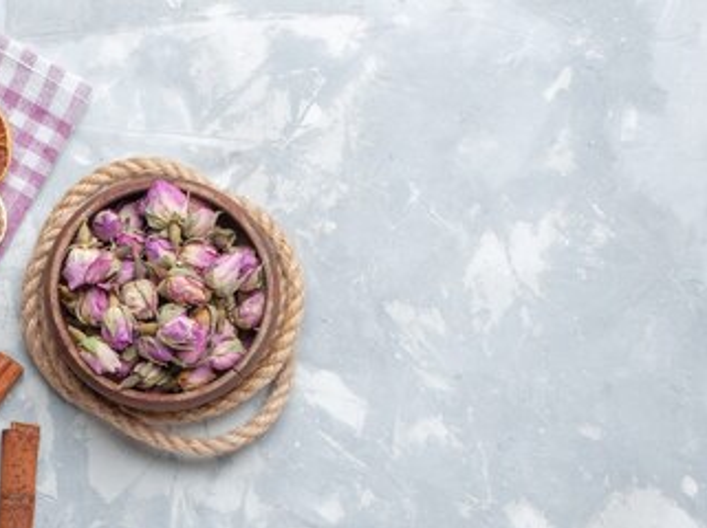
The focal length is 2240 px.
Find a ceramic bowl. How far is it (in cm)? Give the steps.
Position in the image: (142, 397)
Edges: (102, 397), (223, 192)
Size in pixels = √((223 − 102)² + (397 − 192)²) = 238 px
Real size ≈ 10.1 cm
Depth = focal length × real size ÷ size in pixels = 2240 × 10.1 ÷ 238 = 95.1 cm
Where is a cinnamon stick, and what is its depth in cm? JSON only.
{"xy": [14, 522], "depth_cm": 97.6}
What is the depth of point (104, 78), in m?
0.984
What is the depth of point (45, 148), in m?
0.976
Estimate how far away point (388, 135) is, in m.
0.993
